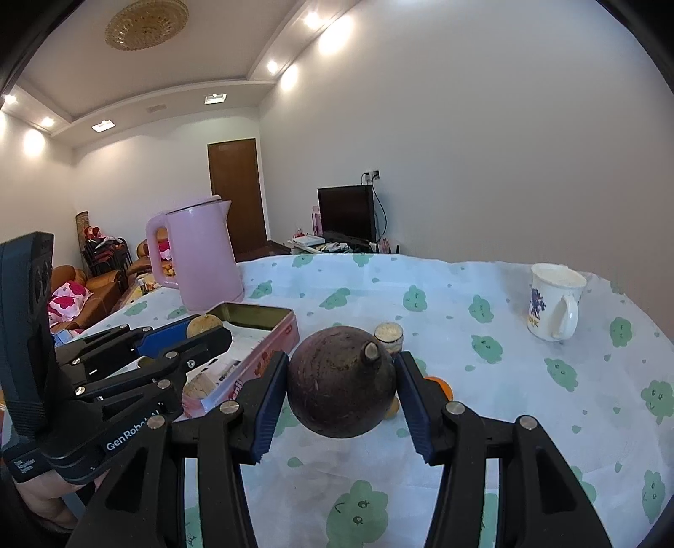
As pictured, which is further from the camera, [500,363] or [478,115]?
[478,115]

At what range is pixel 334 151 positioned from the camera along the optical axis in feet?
7.24

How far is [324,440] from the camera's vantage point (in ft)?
0.69

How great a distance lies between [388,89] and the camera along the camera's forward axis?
1.44 m

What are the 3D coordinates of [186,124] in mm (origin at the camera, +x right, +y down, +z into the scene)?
(-2594, -2807, 3118)

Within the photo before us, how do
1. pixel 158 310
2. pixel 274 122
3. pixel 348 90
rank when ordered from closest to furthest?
pixel 158 310, pixel 348 90, pixel 274 122

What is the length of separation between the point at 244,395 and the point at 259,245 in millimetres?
4636

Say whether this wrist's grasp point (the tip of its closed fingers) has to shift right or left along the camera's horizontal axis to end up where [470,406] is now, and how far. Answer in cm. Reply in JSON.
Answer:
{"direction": "right", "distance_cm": 13.2}

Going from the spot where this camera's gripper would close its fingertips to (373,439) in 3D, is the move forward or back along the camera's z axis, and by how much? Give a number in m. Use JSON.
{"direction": "forward", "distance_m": 0.079}

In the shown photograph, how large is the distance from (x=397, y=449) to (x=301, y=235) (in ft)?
8.95

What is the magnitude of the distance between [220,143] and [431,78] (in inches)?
148.21

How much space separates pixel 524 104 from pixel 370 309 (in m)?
1.31

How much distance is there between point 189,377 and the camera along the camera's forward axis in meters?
0.30

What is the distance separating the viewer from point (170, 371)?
110 millimetres

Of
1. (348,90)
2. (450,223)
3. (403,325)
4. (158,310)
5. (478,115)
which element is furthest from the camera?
(348,90)

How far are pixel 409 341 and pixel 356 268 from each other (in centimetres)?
21.7

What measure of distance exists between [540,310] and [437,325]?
0.545 feet

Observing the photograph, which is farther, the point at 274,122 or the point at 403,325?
the point at 274,122

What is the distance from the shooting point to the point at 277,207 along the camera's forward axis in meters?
3.75

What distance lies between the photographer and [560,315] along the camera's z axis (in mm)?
266

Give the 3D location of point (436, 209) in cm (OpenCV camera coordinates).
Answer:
(60.3, -51.0, 149.2)

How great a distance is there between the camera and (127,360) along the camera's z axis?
12.8cm

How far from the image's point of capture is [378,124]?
1647mm

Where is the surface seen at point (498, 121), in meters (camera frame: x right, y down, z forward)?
(0.817, -0.871, 0.934)

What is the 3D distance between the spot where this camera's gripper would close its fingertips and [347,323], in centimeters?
27.8

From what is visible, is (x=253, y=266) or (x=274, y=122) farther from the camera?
(x=274, y=122)

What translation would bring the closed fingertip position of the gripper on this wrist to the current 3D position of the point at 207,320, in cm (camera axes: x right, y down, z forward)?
(-9.2, -1.6, 3.1)
